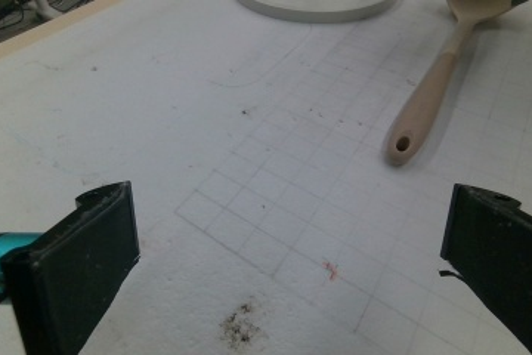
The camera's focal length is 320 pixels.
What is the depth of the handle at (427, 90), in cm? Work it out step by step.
True size ~ 2.0 cm
Opposite edges: (418, 86), (442, 98)
Apparent size = sqrt((442 - 418)**2 + (98 - 86)**2) = 27 px
Distance = focal length * true size / apparent size = 320 * 2.0 / 27 = 23.7 cm
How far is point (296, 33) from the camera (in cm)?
33.0
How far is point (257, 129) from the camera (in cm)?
24.2
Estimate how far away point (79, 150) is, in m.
0.23
